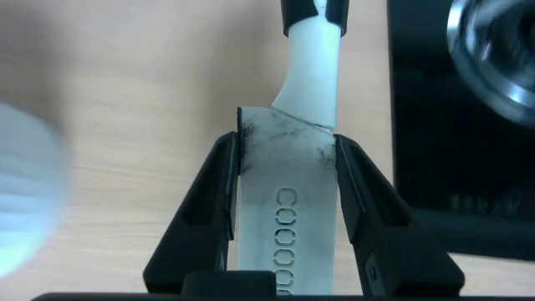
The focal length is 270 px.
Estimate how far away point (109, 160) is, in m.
0.29
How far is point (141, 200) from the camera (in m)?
0.28
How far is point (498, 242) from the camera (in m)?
0.29
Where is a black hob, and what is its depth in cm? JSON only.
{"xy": [465, 150], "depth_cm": 30.7}
